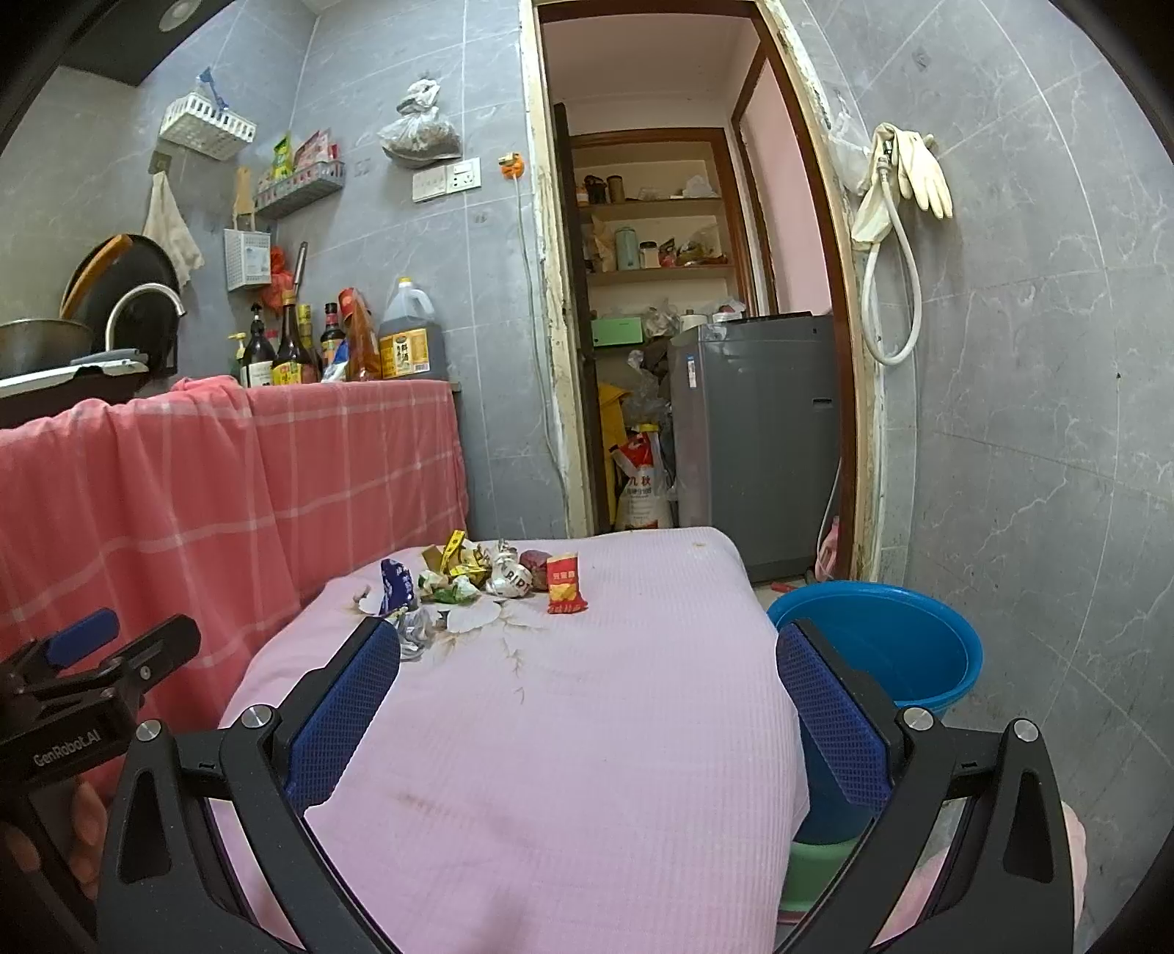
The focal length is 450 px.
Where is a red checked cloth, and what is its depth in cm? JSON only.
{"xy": [213, 501], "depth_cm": 30.6}
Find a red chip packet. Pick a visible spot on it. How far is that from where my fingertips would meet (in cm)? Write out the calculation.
Where the fingertips would meet: at (586, 614), depth ~ 12.9 cm
Red chip packet: at (560, 568), depth ~ 37.0 cm
Forward = object depth - fingertip depth = 37.0 - 12.9 = 24.1 cm
Right of the fingertips ~ -2.0 cm
Down from the fingertips ~ 2.8 cm
Distance = sqrt(forward**2 + right**2 + down**2) = sqrt(24.1**2 + (-2.0)**2 + 2.8**2) = 24.3 cm
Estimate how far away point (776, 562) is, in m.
1.376
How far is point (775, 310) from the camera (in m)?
1.845
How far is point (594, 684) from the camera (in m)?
0.273
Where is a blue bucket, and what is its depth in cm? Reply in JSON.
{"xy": [923, 654], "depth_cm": 42.9}
